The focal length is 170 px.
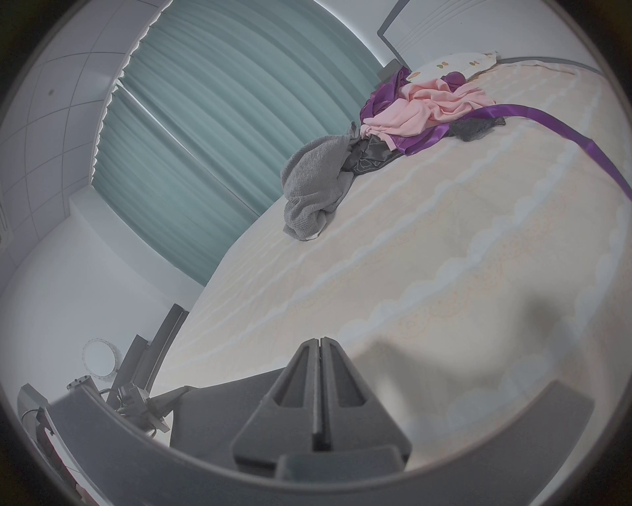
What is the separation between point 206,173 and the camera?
136.7cm

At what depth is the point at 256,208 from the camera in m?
1.607

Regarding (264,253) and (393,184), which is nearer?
(393,184)

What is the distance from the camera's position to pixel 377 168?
289mm

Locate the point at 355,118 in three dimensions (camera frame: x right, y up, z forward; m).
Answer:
(0.315, 1.072, 1.120)

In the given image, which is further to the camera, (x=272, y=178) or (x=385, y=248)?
(x=272, y=178)

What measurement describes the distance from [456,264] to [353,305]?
3.35 inches

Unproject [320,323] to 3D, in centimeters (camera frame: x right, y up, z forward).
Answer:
(0.5, -6.4, 15.0)

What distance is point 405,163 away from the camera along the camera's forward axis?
0.760 ft

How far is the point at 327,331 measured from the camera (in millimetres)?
139

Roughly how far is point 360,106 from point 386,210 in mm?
1425

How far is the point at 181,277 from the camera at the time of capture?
6.891 ft

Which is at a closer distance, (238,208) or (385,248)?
(385,248)

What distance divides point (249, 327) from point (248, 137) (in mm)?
1512

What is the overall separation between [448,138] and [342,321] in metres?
0.294

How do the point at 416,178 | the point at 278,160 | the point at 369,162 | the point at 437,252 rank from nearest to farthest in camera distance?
1. the point at 437,252
2. the point at 416,178
3. the point at 369,162
4. the point at 278,160

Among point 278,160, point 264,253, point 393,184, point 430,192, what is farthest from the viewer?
point 278,160

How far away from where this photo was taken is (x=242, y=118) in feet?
3.580

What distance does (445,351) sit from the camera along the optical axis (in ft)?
0.230

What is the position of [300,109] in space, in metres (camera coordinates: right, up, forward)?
(-0.119, 1.110, 1.077)

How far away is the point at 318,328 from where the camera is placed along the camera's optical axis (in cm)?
14.8

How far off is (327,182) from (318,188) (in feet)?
0.092

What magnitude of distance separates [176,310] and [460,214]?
2793 mm
